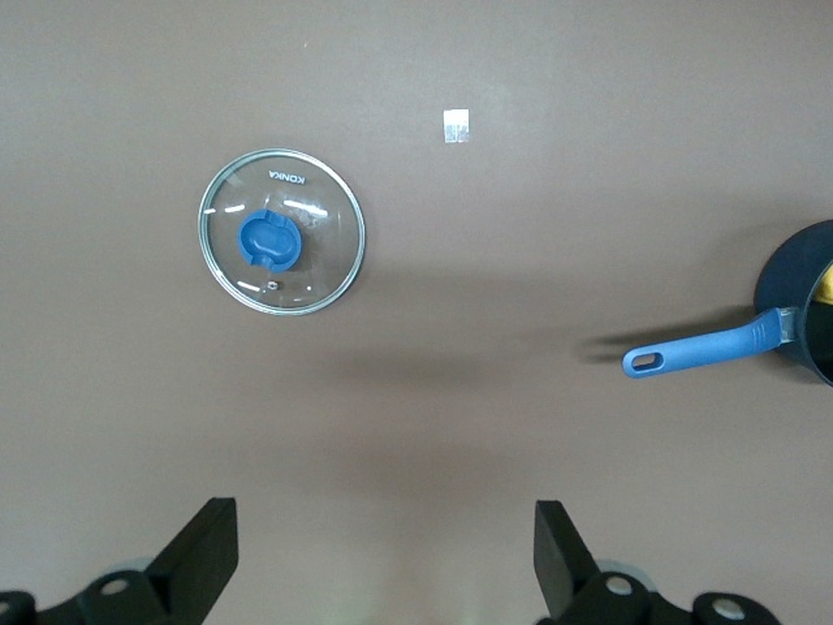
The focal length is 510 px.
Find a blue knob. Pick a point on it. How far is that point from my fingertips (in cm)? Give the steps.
Where the fingertips would meet: pixel (388, 508), depth: about 16.4 cm
Blue knob: pixel (267, 235), depth: about 49.6 cm
Ahead = object depth - fingertip depth = 49.6 - 16.4 = 33.2 cm
Right of the fingertips: about -14.0 cm
Down from the fingertips: about -14.4 cm
Straight-line distance = sqrt(ahead^2 + right^2 + down^2) = sqrt(33.2^2 + (-14.0)^2 + (-14.4)^2) = 38.8 cm
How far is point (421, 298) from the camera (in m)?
0.547
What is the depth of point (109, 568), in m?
0.651
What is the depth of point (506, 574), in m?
0.645
